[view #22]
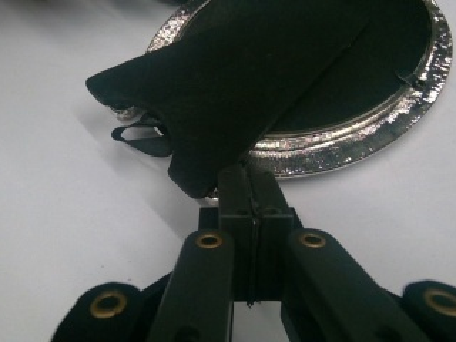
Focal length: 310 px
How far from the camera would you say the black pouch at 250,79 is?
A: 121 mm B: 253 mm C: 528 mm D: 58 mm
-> A: 121 mm
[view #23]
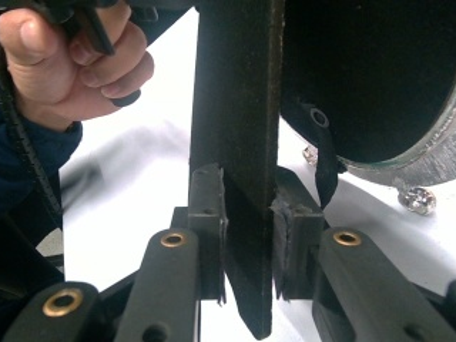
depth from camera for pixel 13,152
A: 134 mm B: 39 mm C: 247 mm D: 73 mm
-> C: 247 mm
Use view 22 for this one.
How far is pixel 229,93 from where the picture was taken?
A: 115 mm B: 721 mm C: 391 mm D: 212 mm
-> A: 115 mm
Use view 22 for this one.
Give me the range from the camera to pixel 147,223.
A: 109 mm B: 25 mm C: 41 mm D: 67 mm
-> A: 109 mm
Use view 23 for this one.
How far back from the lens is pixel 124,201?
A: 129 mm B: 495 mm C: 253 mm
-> C: 253 mm
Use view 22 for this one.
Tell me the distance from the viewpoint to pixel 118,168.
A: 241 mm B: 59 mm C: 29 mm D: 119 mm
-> D: 119 mm
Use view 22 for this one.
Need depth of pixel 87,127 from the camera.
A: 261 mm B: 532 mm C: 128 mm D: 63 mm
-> C: 128 mm
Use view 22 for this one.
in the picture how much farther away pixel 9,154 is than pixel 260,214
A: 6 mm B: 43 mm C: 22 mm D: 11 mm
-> B: 43 mm
